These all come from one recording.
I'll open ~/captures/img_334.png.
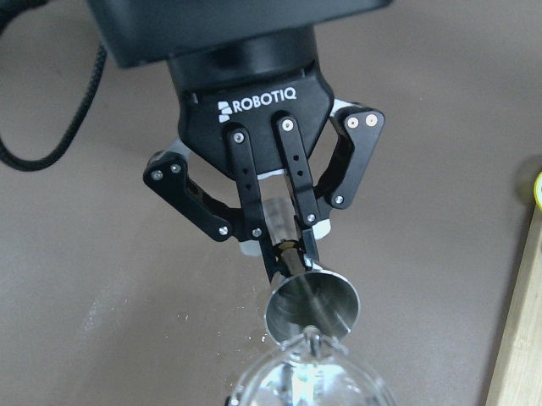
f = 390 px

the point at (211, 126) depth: 183mm
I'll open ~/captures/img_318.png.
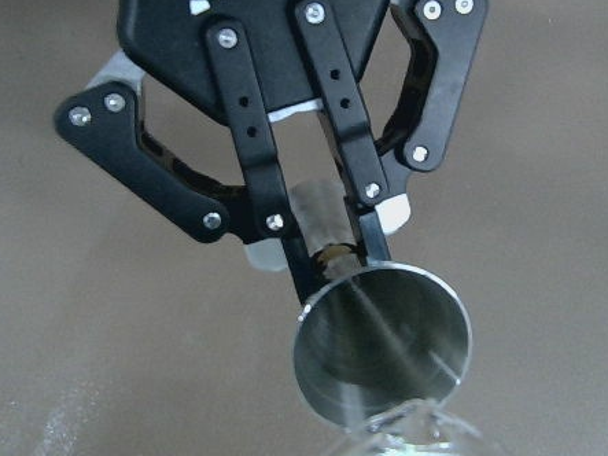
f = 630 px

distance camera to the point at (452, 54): 176mm
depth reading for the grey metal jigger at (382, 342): 171mm
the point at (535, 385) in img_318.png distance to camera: 360mm
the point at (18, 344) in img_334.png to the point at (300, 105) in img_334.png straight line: 357mm
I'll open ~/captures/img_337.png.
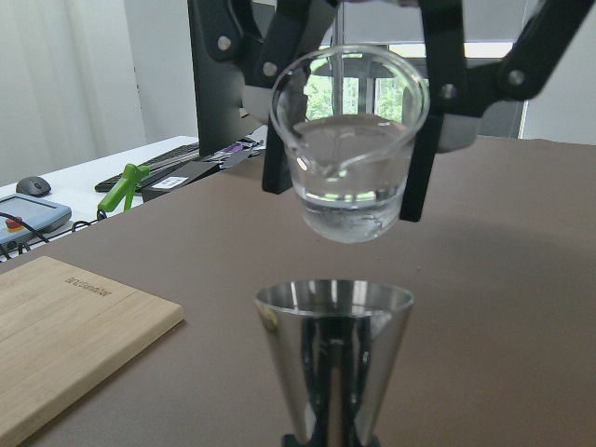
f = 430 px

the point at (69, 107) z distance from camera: 2381mm
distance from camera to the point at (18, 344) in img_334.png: 365mm
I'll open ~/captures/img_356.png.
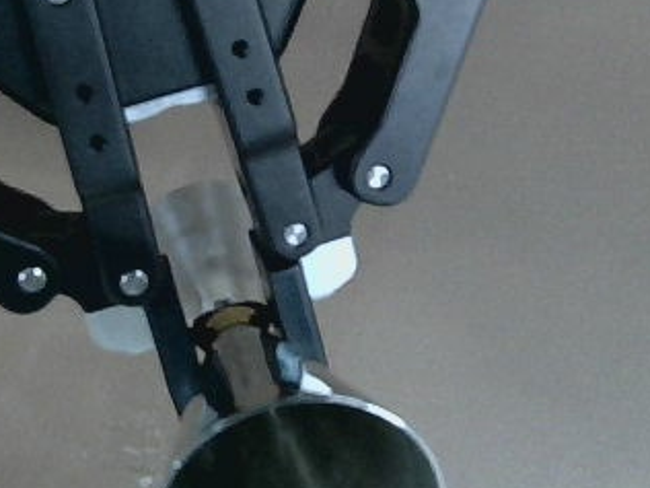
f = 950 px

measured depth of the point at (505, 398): 363mm
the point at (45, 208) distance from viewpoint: 174mm
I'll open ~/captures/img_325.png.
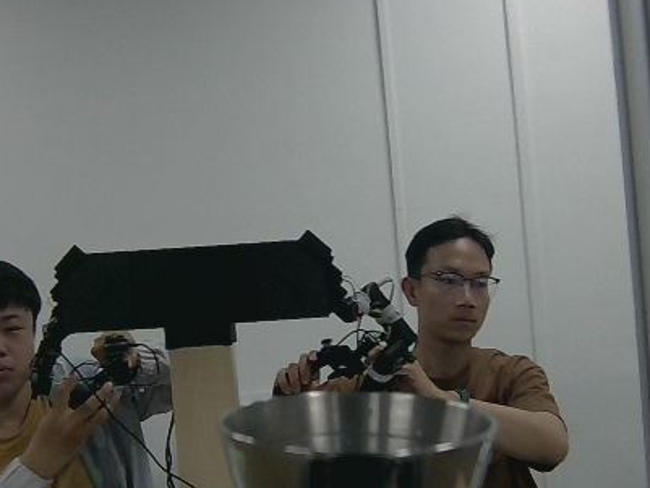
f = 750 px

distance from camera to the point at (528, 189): 2482mm
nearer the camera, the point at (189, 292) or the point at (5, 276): the point at (189, 292)
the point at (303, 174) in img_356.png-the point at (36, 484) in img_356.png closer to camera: the point at (303, 174) in img_356.png
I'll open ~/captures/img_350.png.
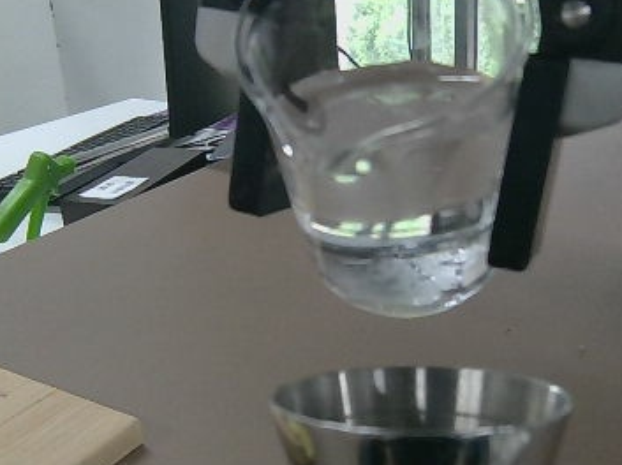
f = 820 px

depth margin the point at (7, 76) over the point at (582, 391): 1974mm
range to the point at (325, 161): 153mm
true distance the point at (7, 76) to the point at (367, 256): 2507mm
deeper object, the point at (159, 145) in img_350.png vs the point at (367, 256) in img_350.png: the point at (159, 145) in img_350.png
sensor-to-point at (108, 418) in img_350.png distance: 454mm
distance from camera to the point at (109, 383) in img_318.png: 353mm
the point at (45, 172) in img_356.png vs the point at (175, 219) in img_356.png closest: the point at (175, 219) in img_356.png
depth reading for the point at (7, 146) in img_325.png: 2372mm
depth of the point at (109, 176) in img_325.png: 2399mm
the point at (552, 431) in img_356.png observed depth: 366mm
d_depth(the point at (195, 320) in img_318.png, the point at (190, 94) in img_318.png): 184mm
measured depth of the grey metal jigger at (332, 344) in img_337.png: 117mm
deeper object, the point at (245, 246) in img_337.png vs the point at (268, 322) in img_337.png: the point at (245, 246) in img_337.png
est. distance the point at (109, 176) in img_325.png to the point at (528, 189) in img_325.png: 1348mm
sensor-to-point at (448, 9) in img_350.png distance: 138mm
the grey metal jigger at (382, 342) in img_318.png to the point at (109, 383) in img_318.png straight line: 226mm
